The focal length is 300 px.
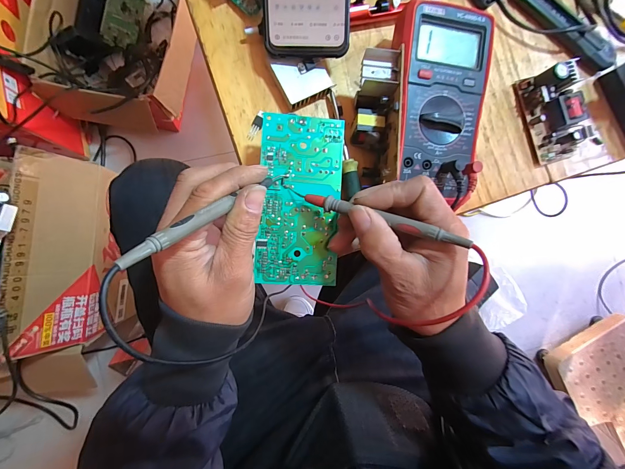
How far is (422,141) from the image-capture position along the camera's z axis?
28.3cm

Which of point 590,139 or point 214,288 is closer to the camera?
point 214,288

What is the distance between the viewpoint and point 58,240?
0.476 meters

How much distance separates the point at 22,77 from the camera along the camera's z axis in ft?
1.877

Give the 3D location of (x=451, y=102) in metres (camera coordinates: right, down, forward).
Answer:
(0.131, -0.125, 0.284)

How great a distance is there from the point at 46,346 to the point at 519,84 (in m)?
0.744

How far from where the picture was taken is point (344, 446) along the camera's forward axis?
1.013 ft

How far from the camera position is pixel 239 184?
21.1cm

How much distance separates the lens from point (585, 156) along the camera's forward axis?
14.06 inches

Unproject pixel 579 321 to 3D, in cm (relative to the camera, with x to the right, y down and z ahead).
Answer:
(86.4, 28.0, 97.5)

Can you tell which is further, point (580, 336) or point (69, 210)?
point (580, 336)

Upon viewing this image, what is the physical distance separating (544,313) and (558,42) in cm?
91.4

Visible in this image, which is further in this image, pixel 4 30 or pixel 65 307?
pixel 4 30

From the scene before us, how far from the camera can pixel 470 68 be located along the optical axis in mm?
288

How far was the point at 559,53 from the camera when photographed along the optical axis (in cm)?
35.2

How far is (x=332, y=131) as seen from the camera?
0.874ft

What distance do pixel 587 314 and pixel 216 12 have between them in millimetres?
1301

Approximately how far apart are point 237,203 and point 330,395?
0.889 ft

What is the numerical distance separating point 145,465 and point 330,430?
0.187 m

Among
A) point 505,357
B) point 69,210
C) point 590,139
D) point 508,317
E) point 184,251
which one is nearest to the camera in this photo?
point 184,251

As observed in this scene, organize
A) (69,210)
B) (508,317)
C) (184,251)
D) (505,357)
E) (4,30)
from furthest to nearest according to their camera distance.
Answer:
1. (508,317)
2. (4,30)
3. (69,210)
4. (505,357)
5. (184,251)

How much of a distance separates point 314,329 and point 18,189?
1.502 ft

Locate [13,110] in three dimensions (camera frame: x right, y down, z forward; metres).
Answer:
(-0.542, -0.225, 0.547)
